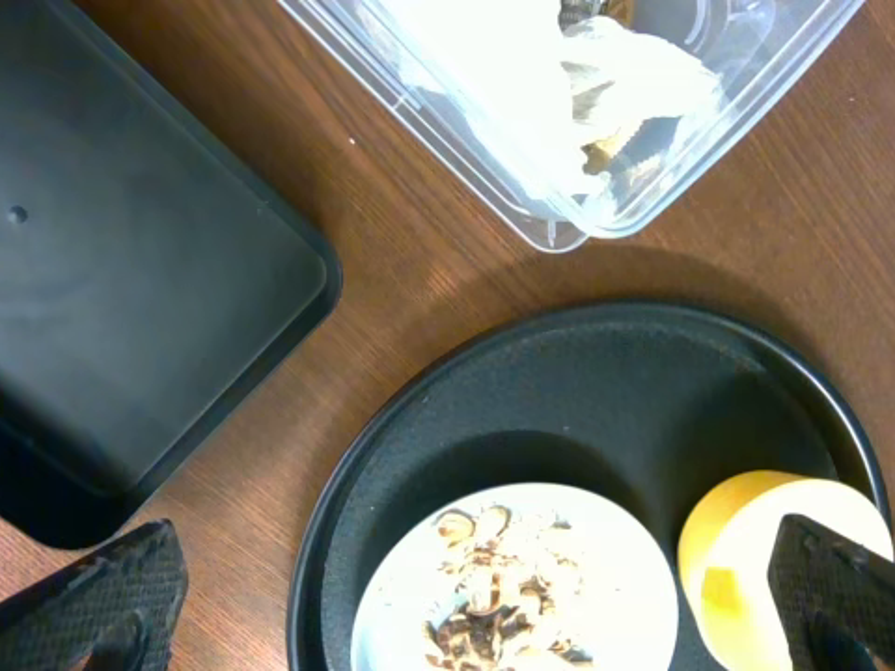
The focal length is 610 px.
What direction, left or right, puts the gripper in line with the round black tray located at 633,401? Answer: right
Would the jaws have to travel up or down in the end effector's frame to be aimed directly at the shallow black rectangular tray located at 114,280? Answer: down
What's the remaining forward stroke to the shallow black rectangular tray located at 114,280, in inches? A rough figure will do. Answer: about 8 inches
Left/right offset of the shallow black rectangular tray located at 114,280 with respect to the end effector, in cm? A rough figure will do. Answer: left: 18 centimeters
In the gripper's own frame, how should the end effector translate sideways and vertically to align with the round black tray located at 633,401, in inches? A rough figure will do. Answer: right: 3 inches, down: 4 inches
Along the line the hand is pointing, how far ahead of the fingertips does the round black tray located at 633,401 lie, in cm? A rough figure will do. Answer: about 23 centimeters
